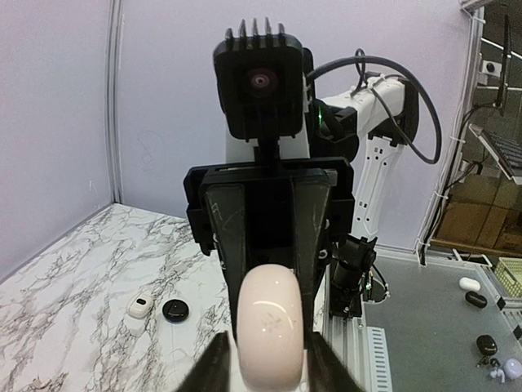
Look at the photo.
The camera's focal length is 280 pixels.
- How far left or right of the fingertips is the black round puck, in inches?
- 6.7 inches to the left
- What is the projected distance from the fingertips to the black round puck along the approach direction, in inches?
- About 10.9 inches
